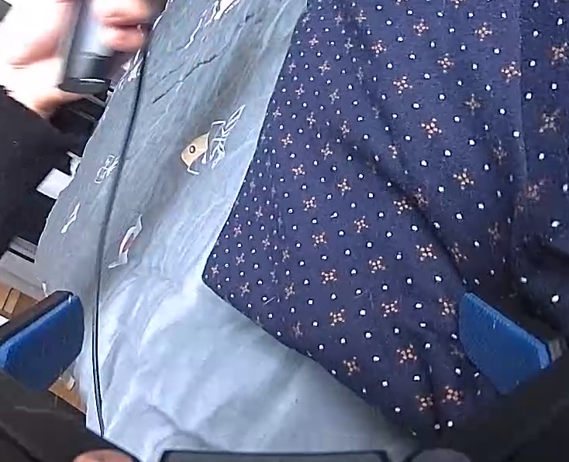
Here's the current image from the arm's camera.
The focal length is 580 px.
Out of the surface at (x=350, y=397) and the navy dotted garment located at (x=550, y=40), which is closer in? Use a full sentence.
In the comparison between the surface at (x=350, y=397) and the navy dotted garment located at (x=550, y=40), the closer to the camera is the navy dotted garment located at (x=550, y=40).
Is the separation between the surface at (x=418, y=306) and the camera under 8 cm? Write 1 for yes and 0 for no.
0
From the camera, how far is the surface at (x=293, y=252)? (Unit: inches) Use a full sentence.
Seen from the camera, the surface at (x=293, y=252) lies at a depth of 8.2 in.
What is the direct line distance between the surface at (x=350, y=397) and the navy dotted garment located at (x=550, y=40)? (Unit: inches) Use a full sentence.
A straight line from the surface at (x=350, y=397) to the navy dotted garment located at (x=550, y=40) would be 5.2 in long.
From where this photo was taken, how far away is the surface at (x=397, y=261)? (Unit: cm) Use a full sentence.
The estimated depth of the surface at (x=397, y=261) from the camera is 16.4 cm.
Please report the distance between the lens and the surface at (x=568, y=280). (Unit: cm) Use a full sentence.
The z-distance from the camera to the surface at (x=568, y=280) is 10.8 cm.
